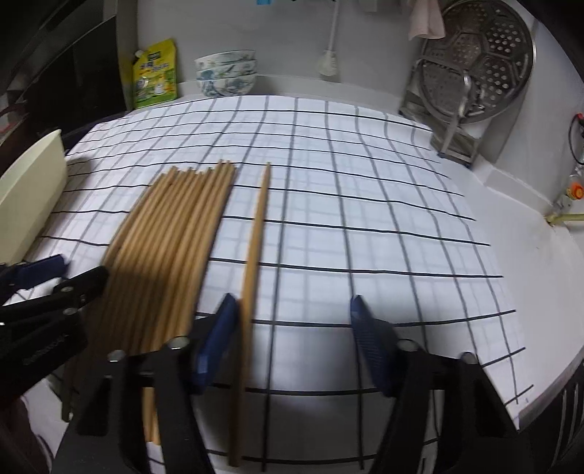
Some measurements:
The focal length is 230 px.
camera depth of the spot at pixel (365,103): 41 centimeters
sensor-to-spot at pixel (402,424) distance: 4 centimeters
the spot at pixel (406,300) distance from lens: 13 centimeters
